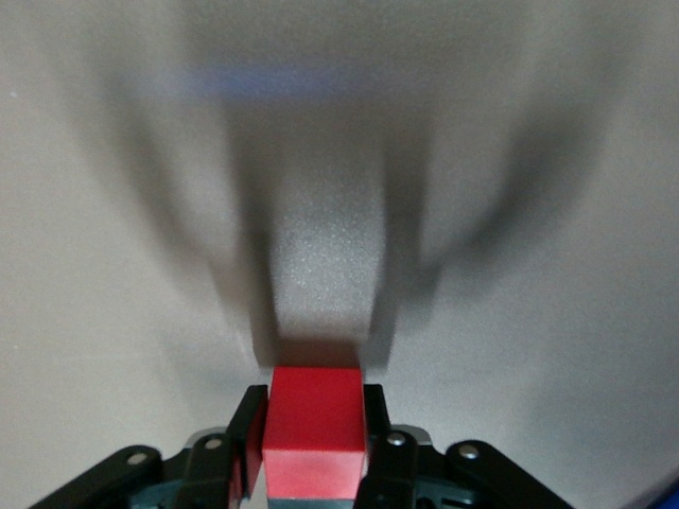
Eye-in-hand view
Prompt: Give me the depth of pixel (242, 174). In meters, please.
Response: 0.117

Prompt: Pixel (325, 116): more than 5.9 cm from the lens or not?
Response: Yes

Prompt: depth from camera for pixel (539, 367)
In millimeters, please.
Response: 165

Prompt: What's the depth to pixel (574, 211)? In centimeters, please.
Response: 12.3

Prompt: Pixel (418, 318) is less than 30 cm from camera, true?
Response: Yes

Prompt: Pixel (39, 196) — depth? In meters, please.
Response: 0.122

